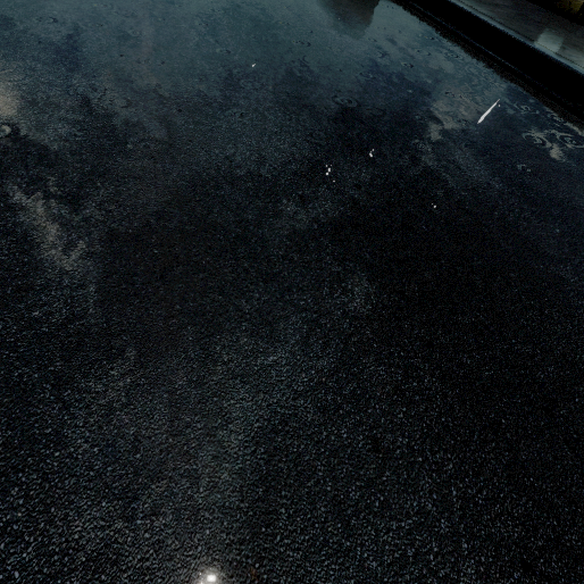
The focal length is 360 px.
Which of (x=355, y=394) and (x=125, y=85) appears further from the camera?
(x=125, y=85)

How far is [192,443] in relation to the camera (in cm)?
148

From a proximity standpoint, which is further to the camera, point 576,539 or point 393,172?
point 393,172

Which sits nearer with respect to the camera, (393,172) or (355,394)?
(355,394)

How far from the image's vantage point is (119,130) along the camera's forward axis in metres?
2.89

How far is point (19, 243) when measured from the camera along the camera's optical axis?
1.98m

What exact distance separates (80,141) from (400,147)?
9.12 ft

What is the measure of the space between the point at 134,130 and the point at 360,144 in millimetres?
1989

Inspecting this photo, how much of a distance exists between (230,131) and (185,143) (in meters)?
0.45

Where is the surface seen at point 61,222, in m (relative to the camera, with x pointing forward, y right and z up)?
(2.14, -1.40, 0.42)

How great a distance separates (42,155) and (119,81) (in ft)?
4.61

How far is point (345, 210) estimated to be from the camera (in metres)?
2.72

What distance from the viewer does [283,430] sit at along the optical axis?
1.59m

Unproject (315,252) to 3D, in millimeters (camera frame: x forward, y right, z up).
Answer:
(2366, 144, 251)

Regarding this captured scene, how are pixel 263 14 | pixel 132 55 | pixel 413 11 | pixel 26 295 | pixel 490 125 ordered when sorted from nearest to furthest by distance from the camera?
1. pixel 26 295
2. pixel 132 55
3. pixel 490 125
4. pixel 263 14
5. pixel 413 11

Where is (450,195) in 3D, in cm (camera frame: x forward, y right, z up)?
(311, 131, 80)

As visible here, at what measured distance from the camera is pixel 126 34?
4221 mm

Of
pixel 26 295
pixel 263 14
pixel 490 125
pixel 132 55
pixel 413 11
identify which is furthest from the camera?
pixel 413 11

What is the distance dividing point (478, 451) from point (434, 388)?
327 mm

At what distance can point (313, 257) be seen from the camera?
2334mm

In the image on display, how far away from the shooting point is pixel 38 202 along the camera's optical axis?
221cm

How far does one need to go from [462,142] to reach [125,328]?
12.2 ft

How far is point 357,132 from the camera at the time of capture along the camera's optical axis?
3.58m
